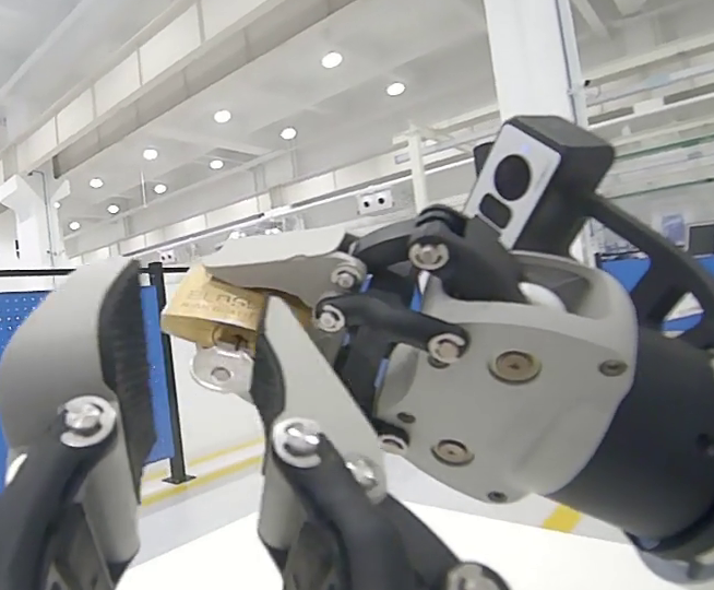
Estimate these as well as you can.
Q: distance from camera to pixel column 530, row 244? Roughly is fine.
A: 0.23 metres
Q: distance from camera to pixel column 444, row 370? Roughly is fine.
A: 0.15 metres
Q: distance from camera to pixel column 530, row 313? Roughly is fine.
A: 0.15 metres
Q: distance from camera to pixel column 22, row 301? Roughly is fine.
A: 1.94 metres
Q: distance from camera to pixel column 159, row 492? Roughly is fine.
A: 2.30 metres
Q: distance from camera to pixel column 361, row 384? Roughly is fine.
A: 0.18 metres
